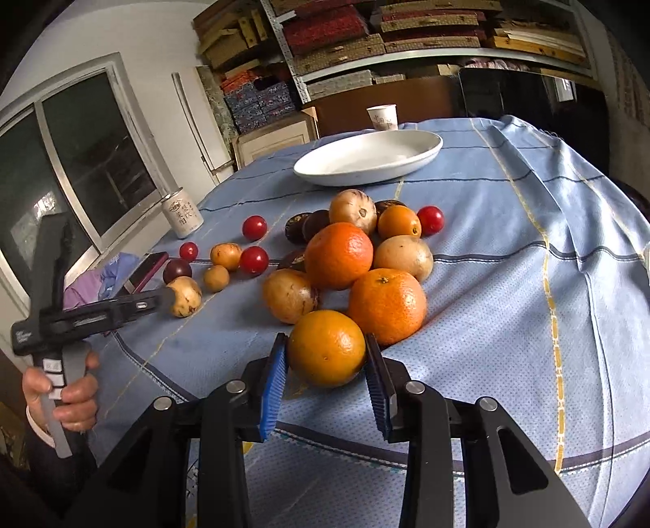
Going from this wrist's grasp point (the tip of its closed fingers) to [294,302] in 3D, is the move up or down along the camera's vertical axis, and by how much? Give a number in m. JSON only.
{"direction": "up", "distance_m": 0.020}

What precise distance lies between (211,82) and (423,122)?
1632 millimetres

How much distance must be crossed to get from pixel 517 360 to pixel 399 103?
4.634 ft

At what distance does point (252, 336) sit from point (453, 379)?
13.9cm

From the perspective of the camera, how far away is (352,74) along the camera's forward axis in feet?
3.538

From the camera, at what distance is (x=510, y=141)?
1.022 feet

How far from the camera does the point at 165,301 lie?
18.5 cm

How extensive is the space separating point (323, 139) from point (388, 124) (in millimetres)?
252

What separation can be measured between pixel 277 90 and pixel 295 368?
5.781ft

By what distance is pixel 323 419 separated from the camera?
0.110 m

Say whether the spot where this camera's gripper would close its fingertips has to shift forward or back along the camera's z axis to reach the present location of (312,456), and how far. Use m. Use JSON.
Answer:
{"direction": "back", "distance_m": 0.035}

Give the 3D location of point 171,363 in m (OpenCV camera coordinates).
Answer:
(-0.130, 0.072, 0.171)

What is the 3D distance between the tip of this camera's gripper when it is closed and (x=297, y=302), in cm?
4.2

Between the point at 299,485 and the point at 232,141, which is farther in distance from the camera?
the point at 232,141

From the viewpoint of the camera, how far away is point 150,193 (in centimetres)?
118.2

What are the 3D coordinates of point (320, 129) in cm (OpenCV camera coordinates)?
(-3.9, -89.1, 132.5)

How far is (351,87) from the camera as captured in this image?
1.138 m

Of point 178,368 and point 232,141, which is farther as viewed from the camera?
point 232,141

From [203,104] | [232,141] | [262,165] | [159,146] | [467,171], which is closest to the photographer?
[467,171]

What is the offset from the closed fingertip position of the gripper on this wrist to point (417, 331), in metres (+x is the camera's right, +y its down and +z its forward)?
(0.053, -0.005, 0.010)

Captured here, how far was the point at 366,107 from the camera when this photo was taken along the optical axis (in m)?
1.153

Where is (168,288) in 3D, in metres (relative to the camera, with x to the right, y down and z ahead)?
(-0.141, 0.010, 0.191)

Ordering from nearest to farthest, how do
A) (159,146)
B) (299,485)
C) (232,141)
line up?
(299,485) → (159,146) → (232,141)

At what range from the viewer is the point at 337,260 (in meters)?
0.149

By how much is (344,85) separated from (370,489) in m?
1.608

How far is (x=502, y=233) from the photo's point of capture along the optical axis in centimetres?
18.4
